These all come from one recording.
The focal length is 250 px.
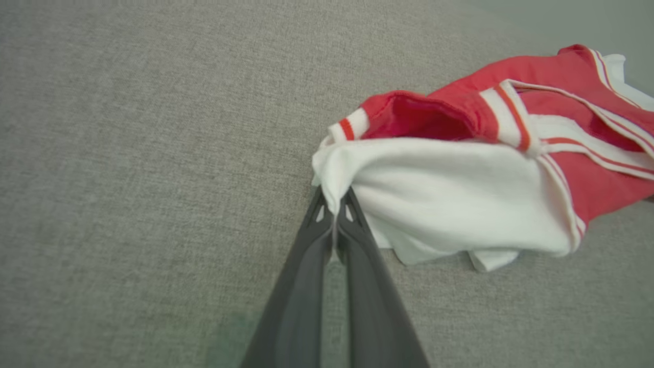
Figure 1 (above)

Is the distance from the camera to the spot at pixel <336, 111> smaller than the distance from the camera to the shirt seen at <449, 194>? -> no
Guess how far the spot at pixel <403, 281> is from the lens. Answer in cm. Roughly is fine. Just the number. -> 11
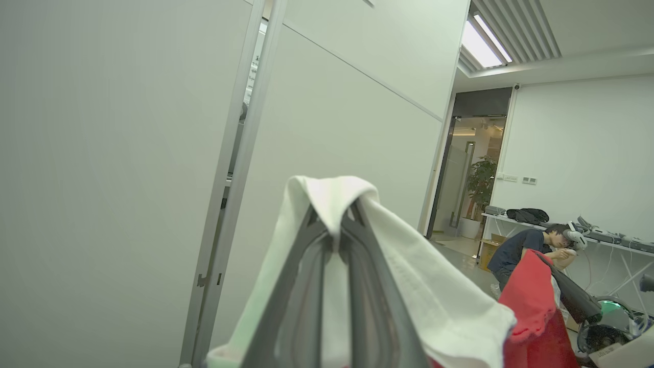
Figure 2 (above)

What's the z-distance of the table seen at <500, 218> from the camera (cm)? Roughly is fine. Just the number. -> 315
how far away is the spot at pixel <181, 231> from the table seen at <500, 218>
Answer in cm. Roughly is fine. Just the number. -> 364
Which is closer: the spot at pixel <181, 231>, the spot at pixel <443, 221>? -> spot at pixel <181, 231>
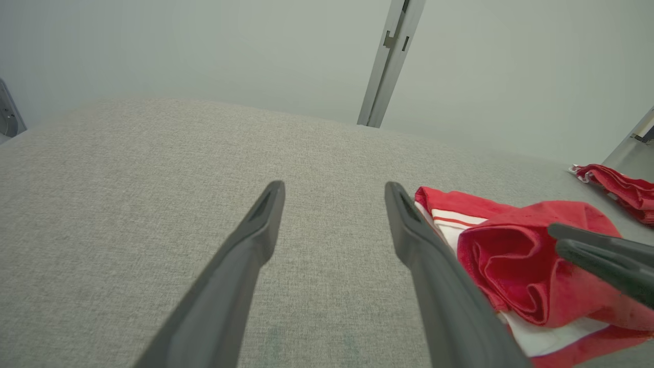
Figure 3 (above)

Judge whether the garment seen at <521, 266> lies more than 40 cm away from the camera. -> no
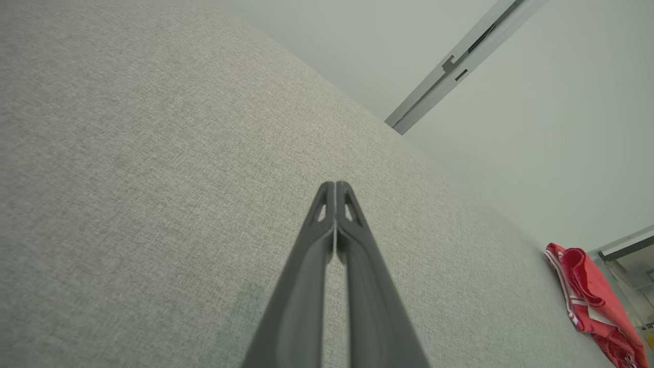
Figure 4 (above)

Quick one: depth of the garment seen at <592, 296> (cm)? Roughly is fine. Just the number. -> 37
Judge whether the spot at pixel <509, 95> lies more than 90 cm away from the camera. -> no
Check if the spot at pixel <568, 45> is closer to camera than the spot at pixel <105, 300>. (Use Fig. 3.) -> no
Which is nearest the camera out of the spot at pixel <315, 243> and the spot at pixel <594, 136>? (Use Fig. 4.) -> spot at pixel <315, 243>
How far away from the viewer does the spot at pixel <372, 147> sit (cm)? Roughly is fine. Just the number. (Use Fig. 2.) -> 99
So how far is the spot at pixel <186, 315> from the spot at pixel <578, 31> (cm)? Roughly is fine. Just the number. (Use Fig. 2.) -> 363
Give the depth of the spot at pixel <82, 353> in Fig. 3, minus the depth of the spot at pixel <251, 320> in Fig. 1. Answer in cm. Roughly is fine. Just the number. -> 3
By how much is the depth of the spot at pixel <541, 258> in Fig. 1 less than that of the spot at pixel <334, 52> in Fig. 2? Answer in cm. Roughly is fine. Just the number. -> 68
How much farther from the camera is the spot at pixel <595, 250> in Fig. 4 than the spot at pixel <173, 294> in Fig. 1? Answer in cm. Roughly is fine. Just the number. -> 83
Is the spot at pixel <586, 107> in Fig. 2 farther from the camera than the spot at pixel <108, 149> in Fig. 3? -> yes
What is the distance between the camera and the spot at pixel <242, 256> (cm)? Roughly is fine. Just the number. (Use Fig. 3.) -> 7
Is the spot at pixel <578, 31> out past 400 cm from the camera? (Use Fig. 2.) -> no
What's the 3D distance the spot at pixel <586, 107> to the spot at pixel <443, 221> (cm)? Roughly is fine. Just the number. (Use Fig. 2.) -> 236
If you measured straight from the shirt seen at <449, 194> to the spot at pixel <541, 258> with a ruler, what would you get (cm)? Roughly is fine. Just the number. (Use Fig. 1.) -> 8
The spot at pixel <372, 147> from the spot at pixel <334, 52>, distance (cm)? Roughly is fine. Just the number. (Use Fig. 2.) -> 38
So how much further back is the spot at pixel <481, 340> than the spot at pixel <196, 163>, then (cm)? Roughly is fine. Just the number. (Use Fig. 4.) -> 5
